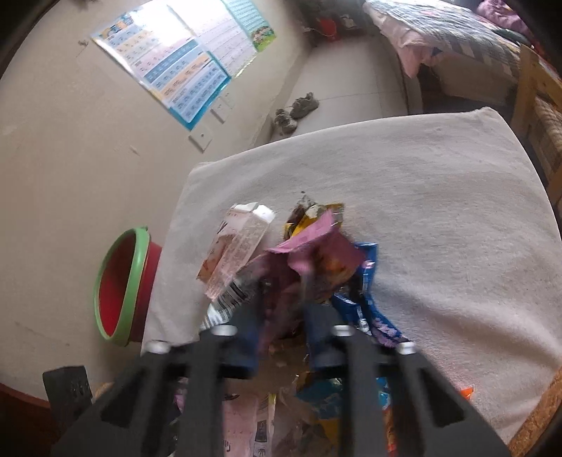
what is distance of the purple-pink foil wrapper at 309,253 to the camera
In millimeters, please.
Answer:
130 mm
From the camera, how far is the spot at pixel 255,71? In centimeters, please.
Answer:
92.9 cm
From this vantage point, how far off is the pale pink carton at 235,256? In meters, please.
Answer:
0.201 m
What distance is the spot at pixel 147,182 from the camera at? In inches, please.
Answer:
21.9 in
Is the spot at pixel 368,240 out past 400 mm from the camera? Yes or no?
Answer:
No
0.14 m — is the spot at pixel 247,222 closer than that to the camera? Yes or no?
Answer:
No
